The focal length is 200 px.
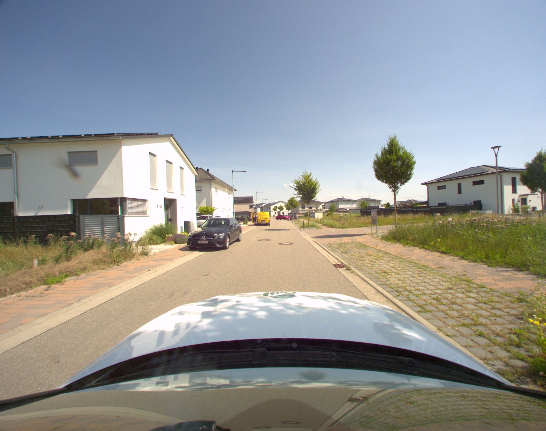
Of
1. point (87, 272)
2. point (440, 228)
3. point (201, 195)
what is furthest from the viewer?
point (201, 195)

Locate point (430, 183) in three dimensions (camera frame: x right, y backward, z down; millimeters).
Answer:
(28606, -38155, -5733)

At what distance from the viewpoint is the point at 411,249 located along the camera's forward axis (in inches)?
295

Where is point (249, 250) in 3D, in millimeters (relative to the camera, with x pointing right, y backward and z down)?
(-1195, -8832, 1552)

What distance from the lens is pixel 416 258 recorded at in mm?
6185

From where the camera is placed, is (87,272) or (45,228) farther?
(45,228)

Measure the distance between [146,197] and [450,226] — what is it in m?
15.5

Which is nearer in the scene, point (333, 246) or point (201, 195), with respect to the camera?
point (333, 246)

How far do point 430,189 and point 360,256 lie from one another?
41041 millimetres

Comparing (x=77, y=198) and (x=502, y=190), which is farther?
(x=502, y=190)

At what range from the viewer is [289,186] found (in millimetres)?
20989

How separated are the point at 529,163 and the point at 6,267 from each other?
1237 inches

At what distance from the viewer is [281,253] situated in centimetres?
816

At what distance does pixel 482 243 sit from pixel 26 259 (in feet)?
42.2

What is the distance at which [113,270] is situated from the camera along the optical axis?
571 cm

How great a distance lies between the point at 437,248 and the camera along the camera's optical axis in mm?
7073

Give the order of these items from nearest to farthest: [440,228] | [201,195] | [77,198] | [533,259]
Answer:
[533,259], [440,228], [77,198], [201,195]

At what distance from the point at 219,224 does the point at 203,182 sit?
1478 cm

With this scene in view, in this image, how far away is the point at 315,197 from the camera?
20913mm

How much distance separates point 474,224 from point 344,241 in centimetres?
508

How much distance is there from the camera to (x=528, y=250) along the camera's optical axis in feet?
16.2

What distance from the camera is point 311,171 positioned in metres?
21.2

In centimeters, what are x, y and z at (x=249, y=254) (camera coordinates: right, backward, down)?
(-103, -785, 155)
